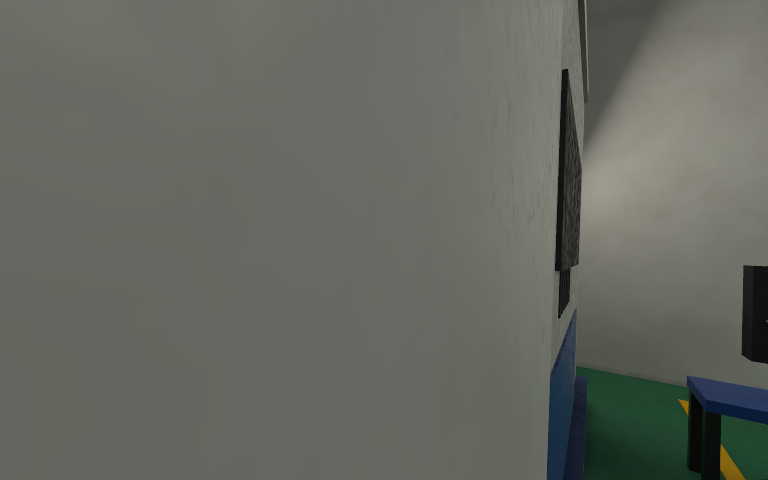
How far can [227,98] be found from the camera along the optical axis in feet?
0.24

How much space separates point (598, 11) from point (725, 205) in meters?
2.13

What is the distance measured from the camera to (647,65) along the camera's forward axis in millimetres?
3084

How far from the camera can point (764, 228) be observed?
2651 millimetres

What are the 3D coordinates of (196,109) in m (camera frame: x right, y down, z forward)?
(-0.037, -0.026, 0.068)

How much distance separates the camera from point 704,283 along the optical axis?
2817mm

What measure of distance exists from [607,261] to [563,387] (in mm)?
2469

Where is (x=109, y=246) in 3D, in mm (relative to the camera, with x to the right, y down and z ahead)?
(-45, 1, 56)

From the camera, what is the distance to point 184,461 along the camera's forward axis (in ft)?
0.22

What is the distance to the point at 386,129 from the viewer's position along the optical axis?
12.9 centimetres

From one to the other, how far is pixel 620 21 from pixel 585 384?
3281 millimetres

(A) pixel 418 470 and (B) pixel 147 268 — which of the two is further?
(A) pixel 418 470

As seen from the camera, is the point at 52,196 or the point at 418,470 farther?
the point at 418,470

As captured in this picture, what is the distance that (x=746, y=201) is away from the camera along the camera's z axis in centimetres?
271.0

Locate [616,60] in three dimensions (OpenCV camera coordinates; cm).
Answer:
(219.0, -169.1, 321.0)

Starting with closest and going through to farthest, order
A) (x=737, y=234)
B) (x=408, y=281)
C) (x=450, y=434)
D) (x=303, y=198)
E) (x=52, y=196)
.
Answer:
1. (x=52, y=196)
2. (x=303, y=198)
3. (x=408, y=281)
4. (x=450, y=434)
5. (x=737, y=234)

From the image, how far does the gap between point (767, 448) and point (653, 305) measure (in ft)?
4.00

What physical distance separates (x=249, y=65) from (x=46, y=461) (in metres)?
0.08

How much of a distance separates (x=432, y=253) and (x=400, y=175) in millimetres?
48

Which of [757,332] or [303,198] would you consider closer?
[303,198]

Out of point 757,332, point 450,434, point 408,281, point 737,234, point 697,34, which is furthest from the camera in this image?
point 697,34

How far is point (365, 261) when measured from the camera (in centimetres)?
12.0

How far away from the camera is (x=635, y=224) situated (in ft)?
10.10
